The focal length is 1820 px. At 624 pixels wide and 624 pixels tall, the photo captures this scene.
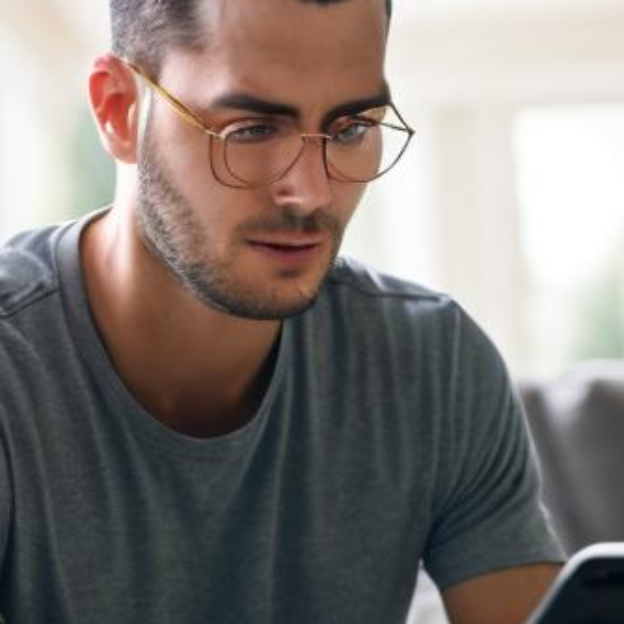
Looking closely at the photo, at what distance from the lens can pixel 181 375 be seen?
157 cm

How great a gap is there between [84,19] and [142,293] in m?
6.79

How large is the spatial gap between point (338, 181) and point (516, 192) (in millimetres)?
8112

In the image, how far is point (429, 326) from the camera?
1.66m

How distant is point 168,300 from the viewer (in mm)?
1573

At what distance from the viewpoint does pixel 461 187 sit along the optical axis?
9.60 metres

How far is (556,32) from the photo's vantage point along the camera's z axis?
29.1ft

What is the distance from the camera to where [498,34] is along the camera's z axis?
8.94 meters

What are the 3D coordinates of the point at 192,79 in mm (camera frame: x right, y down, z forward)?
(-100, -195, 1541)

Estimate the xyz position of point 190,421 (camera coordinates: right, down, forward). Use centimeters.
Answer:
(-11, 10, 158)

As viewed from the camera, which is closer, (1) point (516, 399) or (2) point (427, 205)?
(1) point (516, 399)

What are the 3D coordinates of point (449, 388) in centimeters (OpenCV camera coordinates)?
(12, 7, 163)

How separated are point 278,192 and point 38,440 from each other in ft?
0.93

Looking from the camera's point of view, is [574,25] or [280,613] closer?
[280,613]

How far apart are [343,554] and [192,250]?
0.29 meters

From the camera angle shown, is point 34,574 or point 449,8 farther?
point 449,8

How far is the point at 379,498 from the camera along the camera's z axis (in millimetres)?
1572

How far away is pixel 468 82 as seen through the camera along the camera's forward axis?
9.09m

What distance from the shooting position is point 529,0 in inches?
341

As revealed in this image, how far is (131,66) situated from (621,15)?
745 centimetres

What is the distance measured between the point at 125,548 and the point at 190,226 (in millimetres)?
277

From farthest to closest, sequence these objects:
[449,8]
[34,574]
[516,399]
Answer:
[449,8] > [516,399] > [34,574]

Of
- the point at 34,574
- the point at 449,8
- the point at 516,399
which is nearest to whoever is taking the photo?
the point at 34,574
